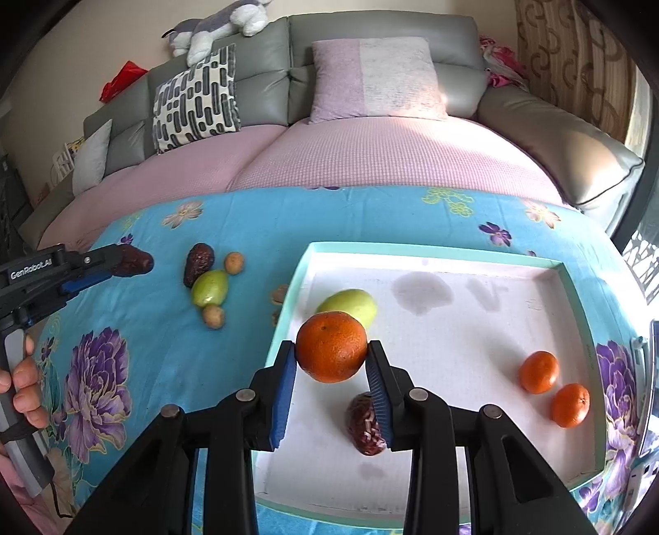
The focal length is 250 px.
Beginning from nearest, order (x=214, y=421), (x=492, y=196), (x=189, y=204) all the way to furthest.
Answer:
1. (x=214, y=421)
2. (x=492, y=196)
3. (x=189, y=204)

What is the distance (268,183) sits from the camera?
0.454 metres

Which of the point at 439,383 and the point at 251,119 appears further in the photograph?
the point at 251,119

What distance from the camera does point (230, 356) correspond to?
0.704ft

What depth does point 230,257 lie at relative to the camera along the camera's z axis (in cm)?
27.4

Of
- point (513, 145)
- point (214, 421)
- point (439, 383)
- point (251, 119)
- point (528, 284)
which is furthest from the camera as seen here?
point (251, 119)

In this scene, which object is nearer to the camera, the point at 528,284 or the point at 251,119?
the point at 528,284

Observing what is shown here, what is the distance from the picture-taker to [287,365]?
96 millimetres

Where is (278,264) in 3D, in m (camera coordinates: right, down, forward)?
(-0.056, -0.021, 0.283)

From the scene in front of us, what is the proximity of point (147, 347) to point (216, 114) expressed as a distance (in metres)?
0.814

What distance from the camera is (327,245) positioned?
0.248m

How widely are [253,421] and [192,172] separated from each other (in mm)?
660

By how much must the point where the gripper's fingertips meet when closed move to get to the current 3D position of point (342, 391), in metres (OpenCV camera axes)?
(0.010, 0.047, 0.054)

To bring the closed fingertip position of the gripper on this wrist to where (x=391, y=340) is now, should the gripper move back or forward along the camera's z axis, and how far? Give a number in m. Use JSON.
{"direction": "forward", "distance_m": 0.075}

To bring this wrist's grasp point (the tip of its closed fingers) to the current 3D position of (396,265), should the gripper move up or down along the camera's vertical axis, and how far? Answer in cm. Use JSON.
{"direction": "up", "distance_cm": 5.4}

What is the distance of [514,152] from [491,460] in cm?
65.2

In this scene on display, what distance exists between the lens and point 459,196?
12.88 inches

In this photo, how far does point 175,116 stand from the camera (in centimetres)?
64.5

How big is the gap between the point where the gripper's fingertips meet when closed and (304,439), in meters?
0.089

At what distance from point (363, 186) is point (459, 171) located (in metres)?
0.191

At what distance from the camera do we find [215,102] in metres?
0.650

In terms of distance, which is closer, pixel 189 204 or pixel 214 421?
pixel 214 421

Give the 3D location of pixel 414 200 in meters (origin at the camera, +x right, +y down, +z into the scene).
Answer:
(0.121, -0.116, 0.327)

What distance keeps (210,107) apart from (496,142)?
88.9 cm

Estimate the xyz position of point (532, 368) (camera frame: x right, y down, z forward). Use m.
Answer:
(0.162, 0.068, 0.143)

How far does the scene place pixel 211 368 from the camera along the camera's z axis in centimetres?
20.8

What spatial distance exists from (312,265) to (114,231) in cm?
49.4
